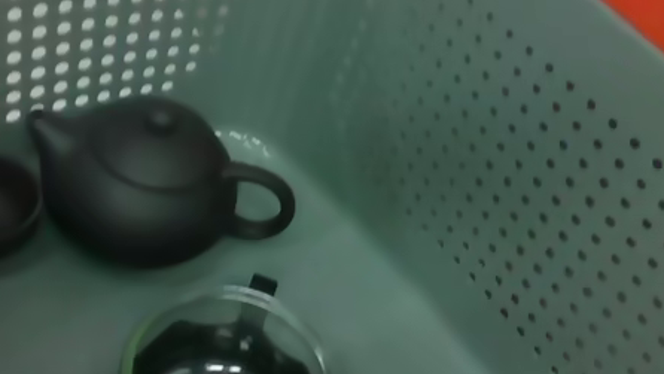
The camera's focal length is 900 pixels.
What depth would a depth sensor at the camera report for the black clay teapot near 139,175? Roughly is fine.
Around 0.35 meters.
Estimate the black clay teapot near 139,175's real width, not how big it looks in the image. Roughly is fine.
Around 0.09 meters.
